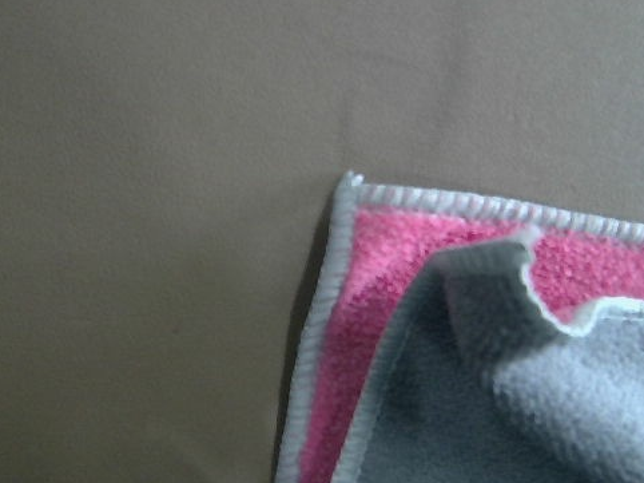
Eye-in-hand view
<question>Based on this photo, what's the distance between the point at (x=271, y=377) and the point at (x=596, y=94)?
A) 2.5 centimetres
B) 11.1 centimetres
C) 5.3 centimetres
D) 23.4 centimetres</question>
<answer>B</answer>
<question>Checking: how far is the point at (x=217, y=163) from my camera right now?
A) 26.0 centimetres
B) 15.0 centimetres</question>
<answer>B</answer>
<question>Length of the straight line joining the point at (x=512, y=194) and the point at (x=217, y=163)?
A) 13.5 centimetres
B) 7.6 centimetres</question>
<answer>B</answer>
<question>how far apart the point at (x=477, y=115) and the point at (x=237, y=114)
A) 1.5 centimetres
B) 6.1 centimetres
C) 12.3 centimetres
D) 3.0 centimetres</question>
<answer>B</answer>
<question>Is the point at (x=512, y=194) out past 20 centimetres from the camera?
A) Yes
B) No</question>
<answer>B</answer>
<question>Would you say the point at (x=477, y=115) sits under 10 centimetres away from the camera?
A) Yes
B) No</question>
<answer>B</answer>
